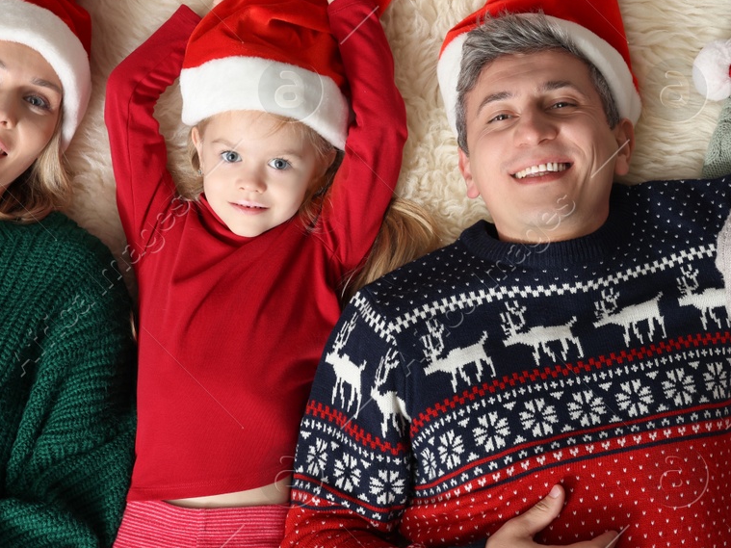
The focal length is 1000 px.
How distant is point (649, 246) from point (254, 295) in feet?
2.20

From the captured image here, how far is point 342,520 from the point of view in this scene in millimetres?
1606

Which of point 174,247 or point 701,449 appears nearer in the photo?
point 701,449

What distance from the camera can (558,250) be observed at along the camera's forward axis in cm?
158

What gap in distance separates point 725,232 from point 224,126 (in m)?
0.84

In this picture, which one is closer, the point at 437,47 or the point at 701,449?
the point at 701,449

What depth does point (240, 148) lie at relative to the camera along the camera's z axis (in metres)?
1.70

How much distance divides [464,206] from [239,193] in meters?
0.41

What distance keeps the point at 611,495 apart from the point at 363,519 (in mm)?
402

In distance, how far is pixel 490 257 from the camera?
1.62 meters

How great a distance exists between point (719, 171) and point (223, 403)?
95 centimetres

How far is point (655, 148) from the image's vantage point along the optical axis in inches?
69.3

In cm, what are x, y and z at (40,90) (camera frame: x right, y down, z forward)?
(-54, -31, 176)

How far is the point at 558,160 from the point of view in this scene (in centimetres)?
153

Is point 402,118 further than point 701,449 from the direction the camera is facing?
Yes

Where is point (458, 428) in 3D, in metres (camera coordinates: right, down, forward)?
(0.15, 0.24, 1.54)

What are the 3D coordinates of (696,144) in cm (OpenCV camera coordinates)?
(60, -23, 175)

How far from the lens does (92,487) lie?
5.77 ft

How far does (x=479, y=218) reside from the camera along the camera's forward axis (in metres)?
1.83

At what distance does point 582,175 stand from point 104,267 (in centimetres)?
85

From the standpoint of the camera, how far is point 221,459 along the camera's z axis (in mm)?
1697
